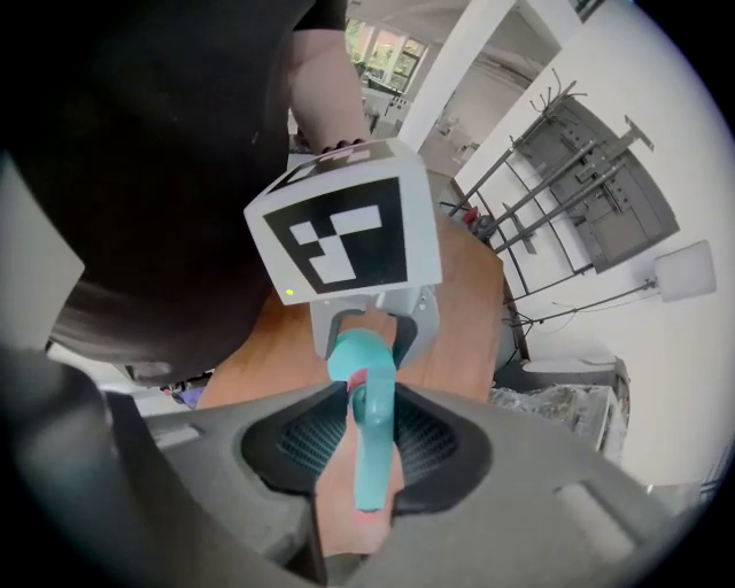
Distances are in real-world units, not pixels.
distance from pixel <263, 332> to pixel <369, 286> = 0.272 m
pixel <470, 333> depth from viewpoint = 0.416 m
farthest of pixel <416, 250> and pixel <454, 364> = pixel <454, 364>
pixel <263, 332> distance from viewpoint = 0.283 m
more remote of pixel <365, 216> and pixel <369, 286> = pixel <369, 286>
straight-line distance pixel <365, 216> to pixel <454, 364> = 0.413 m
pixel <474, 327> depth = 0.428 m
